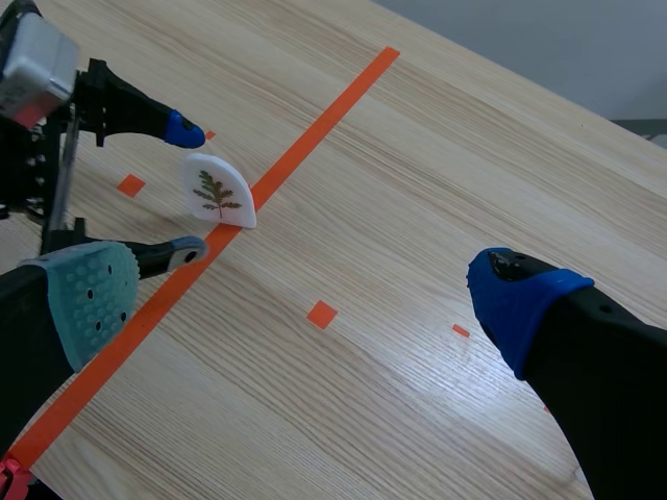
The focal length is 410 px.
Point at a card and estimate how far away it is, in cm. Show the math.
Position in the image: (217, 192)
Opposite edges: (183, 183), (252, 196)
Size in pixels = sqrt((252 - 183)^2 + (196 - 183)^2) = 70 px
True size: about 5.5 cm
Distance from the camera = focal length * true size / size in pixels = 410 * 5.5 / 70 = 32.2 cm
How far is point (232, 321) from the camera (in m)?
0.333
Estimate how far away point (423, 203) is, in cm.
40.2
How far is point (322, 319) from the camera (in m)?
0.341
